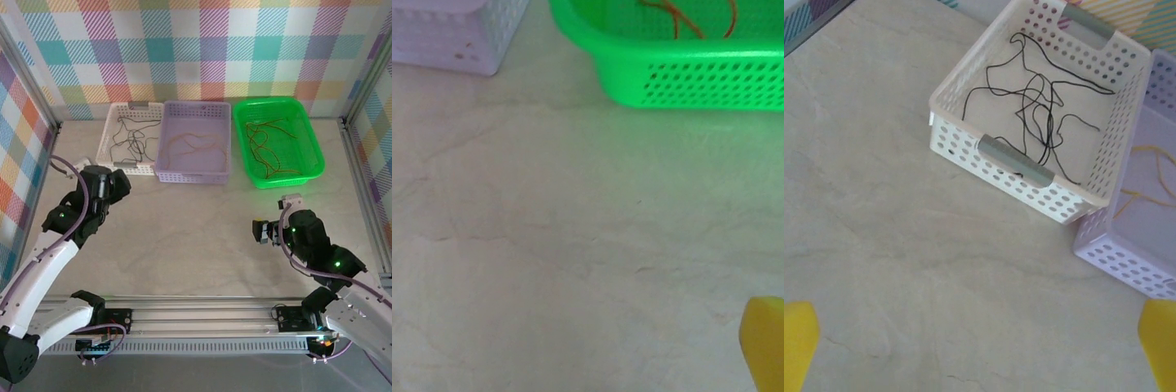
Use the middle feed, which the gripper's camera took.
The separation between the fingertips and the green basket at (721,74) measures 22.2 cm.
